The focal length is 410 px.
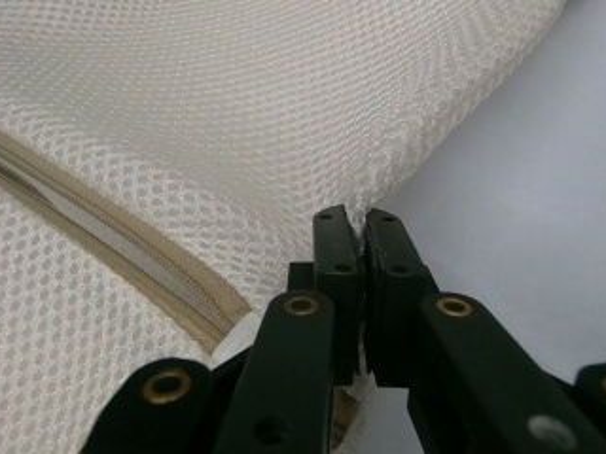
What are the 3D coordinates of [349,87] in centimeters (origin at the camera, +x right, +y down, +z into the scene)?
(1.9, -5.5, 16.3)

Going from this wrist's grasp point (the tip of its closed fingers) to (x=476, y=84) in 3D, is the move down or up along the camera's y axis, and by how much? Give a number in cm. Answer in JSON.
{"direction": "up", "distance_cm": 5.1}

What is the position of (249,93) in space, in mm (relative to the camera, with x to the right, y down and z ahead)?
(-22, -55, 171)

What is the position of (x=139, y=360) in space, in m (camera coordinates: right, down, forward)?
(-0.040, 0.032, 0.101)

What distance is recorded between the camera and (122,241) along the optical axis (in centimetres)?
12.1

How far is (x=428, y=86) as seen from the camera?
13.4cm

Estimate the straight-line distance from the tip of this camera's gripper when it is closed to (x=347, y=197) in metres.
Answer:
0.02

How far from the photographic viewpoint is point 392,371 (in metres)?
0.08

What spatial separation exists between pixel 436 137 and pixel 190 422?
0.10m

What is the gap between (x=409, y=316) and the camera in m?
0.07

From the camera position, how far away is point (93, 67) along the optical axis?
0.605 ft

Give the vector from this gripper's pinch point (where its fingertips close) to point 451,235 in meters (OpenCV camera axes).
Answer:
(0.037, -0.004, 0.024)

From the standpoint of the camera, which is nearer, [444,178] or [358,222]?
[358,222]

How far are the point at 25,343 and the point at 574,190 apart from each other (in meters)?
0.17

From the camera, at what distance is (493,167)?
14.6cm

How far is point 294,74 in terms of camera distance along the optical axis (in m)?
0.17

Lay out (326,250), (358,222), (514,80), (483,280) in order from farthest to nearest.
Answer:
(514,80) → (483,280) → (358,222) → (326,250)

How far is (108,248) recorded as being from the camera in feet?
0.40

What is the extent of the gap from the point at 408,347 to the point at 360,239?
3.2 cm

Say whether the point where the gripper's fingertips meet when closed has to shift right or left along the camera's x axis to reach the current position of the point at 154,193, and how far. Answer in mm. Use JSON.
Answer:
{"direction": "left", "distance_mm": 55}

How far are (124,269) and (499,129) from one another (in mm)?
138

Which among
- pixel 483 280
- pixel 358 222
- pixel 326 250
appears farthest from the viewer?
pixel 483 280

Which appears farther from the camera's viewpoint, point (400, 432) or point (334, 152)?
point (334, 152)

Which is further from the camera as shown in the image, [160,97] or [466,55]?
[160,97]

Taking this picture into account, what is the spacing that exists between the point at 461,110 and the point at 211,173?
8.5 centimetres

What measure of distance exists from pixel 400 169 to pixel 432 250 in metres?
0.03

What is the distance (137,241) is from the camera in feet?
0.39
